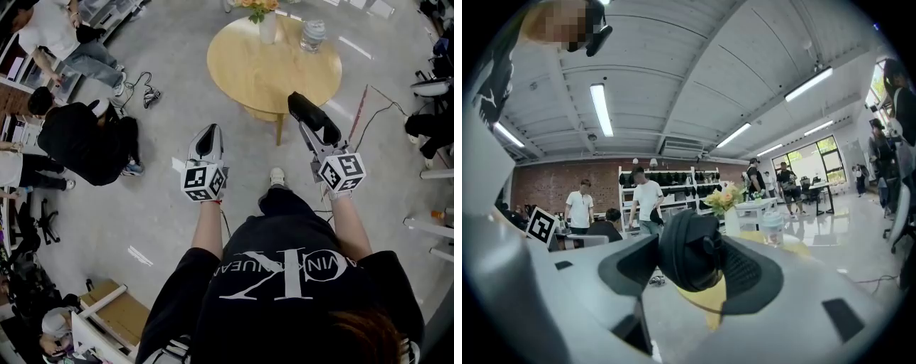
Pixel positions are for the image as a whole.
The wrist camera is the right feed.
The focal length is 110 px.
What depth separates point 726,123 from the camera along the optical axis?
2.81 m

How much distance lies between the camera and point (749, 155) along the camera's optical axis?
188.97 inches

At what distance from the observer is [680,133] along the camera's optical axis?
3.08 meters

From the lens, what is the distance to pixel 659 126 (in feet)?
8.58

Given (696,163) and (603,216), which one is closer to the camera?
(603,216)

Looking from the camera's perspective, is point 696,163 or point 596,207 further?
point 696,163

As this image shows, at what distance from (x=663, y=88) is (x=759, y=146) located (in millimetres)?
4397

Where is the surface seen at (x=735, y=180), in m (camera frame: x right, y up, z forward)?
(2.254, 0.127, 5.066)

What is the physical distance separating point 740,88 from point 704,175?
2612 millimetres

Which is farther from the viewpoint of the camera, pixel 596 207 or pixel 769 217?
pixel 596 207

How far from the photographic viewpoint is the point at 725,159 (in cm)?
450.2

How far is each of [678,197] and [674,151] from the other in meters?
1.52

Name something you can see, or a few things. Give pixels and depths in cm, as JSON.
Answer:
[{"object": "vase", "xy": [732, 224], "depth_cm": 49.7}]

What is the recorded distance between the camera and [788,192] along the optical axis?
254.4cm

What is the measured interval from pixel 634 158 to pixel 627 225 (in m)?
2.13

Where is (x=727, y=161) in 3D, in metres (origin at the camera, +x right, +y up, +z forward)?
(1.681, 0.977, 4.770)

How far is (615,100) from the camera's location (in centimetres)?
152.3

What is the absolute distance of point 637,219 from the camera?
2.41m
